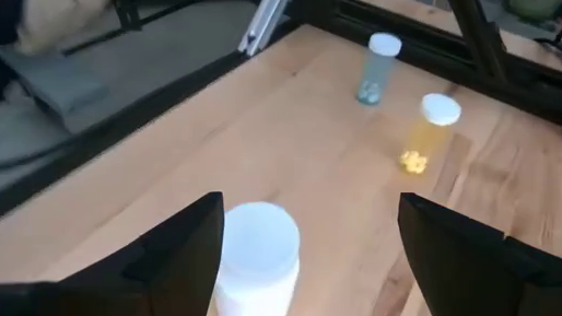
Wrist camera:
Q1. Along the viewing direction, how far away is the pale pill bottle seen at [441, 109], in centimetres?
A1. 23.8cm

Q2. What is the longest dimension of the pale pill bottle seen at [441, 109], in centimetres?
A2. 6.5cm

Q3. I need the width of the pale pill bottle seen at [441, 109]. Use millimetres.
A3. 24mm

